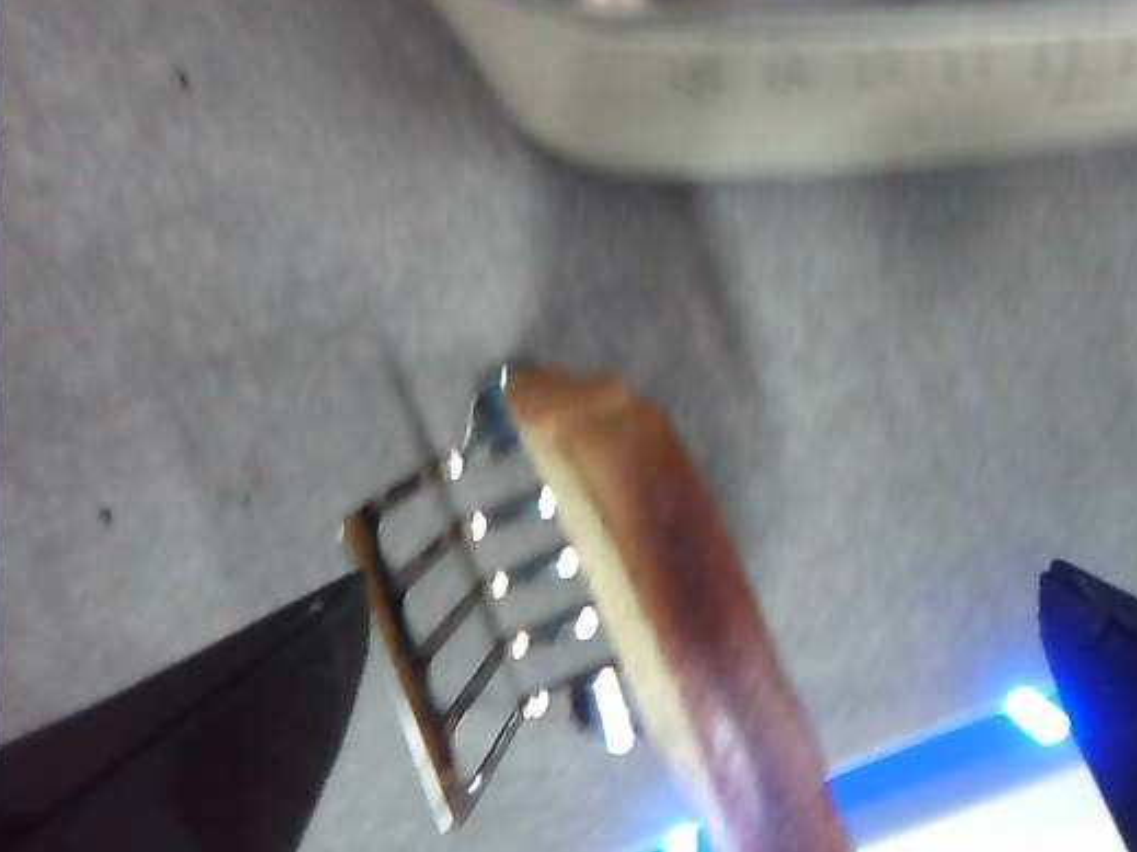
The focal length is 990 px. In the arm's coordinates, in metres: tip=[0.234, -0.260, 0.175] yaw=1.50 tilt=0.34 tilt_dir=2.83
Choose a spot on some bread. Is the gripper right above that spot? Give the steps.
Bread: pixel (719, 708)
Going straight down, the gripper lands at: (695, 562)
Gap right in the picture ≈ 0.003 m
Gap up in the picture ≈ -0.022 m
Picture right, in the arm's axes = (cos(yaw), sin(yaw)) = (cos(1.50), sin(1.50)) = (0.071, 0.997)
Picture up, in the arm's axes = (-sin(yaw), cos(yaw)) = (-0.997, 0.071)
Move = gap right × picture right + gap up × picture up = 0.003 × (0.071, 0.997) + (-0.022) × (-0.997, 0.071) = (0.022, 0.001) m
Target = tip + move = (0.234, -0.260) + (0.022, 0.001) = (0.256, -0.259) m
Length of the move = √(0.022² + 0.001²) = 0.022 m
Lined up (within 0.02 m)? 0.022 ≥ 0.02, so no
